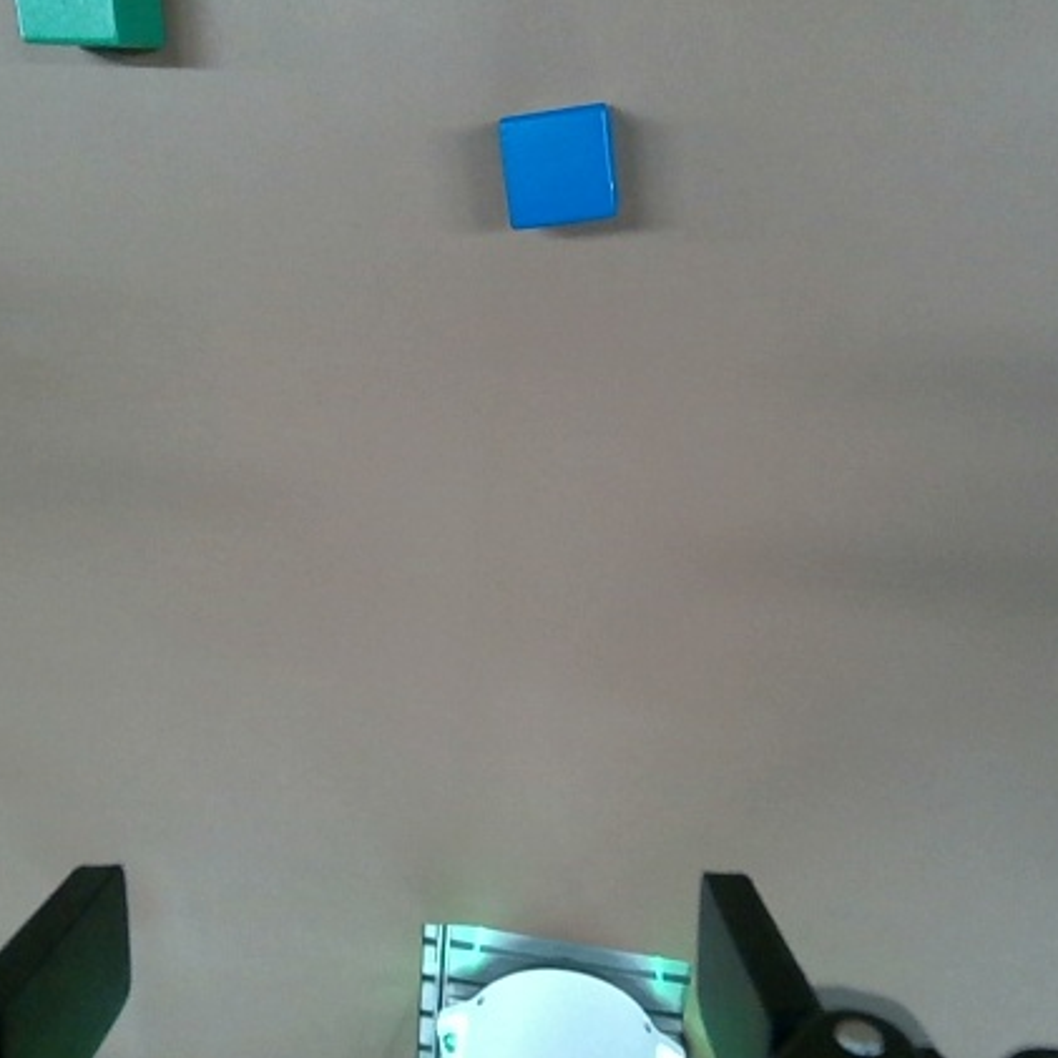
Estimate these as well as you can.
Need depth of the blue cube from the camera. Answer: about 45.0 cm
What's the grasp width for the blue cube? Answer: about 5.2 cm
